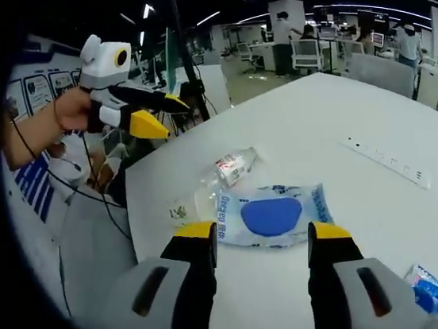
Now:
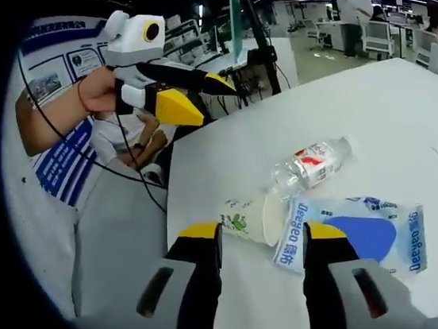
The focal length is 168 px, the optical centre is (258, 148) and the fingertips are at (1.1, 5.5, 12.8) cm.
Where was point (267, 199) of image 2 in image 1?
[198, 197]
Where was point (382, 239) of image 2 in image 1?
[290, 212]
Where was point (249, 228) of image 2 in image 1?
[188, 216]
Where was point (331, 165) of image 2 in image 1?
[241, 167]
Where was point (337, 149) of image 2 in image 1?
[247, 155]
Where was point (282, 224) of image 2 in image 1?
[212, 211]
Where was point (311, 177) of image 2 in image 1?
[228, 177]
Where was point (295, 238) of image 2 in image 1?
[223, 219]
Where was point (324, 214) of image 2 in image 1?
[241, 201]
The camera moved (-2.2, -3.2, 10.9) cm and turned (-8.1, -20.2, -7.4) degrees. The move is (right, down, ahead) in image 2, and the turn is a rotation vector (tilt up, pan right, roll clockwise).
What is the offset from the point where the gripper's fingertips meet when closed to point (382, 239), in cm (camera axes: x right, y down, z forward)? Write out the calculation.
In image 1: (290, 212)
Lens distortion: too large to triangulate
Depth ≈ 14.9 cm
Right of the camera ≈ 16.2 cm
Down from the camera ≈ 11.9 cm
From the fingertips = (right, down, depth) − fingertips = (16.2, 11.9, 14.9) − (1.1, 5.5, 12.8) = (15.1, 6.4, 2.1) cm
Between the fingers? no
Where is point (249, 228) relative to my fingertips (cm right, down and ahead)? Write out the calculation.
In image 1: (188, 216)
Lens distortion: noticeable, but triangulation still works here
Without the rotation = (188, 216) rotated by (8.1, 20.2, 7.4) degrees = (247, 181)
Parallax in y = 181 − 228 = -47 px
Pixels from centre = 181 − 148 = 33 px
Depth = (focal length × move down − pixels from centre × move ahead) / parallax = (168 × (-3.2) − 33 × 10.9) / (-47) = (-537.6 − 359.7) / (-47) = -897.3 / (-47) = 19.1 cm
Right of the camera ≈ -1.1 cm
Down from the camera ≈ 9.9 cm
From the fingertips = (right, down, depth) − fingertips = (-1.1, 9.9, 19.1) − (1.1, 5.5, 12.8) = (-2.2, 4.4, 6.3) cm
Between the fingers? no
